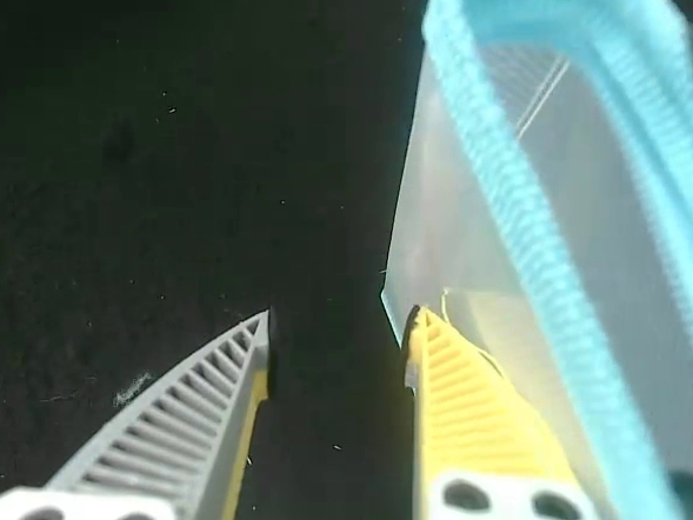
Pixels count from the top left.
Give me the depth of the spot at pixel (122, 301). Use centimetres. About 27.2 centimetres from the camera.
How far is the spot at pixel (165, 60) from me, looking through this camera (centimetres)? Somewhere near 32.5 centimetres.
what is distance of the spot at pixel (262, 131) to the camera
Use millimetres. It's roughly 311 millimetres from the lens.
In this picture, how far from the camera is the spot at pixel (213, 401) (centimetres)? Somewhere near 10.4 centimetres.
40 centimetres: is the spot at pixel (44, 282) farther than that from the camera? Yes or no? No.
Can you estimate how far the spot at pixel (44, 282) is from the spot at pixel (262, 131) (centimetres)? Looks like 14.3 centimetres.
